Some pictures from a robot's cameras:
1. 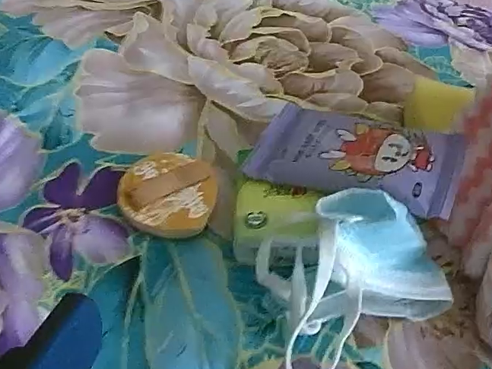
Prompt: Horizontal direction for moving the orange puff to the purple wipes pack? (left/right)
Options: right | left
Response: right

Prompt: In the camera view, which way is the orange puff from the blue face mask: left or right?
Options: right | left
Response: left

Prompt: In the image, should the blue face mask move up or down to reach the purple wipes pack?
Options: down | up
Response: up

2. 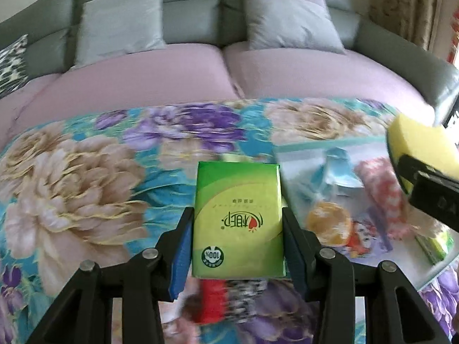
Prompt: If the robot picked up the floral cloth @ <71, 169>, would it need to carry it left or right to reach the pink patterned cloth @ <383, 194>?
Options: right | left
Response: right

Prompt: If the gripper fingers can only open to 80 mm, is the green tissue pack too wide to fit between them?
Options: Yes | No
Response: No

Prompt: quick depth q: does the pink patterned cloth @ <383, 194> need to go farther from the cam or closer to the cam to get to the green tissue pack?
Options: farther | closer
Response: closer

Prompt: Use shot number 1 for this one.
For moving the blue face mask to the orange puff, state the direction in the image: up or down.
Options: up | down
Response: up

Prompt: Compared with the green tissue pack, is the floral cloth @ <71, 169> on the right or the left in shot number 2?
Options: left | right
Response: left

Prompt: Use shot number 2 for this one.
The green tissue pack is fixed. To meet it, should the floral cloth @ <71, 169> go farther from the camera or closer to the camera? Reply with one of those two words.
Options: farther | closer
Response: closer

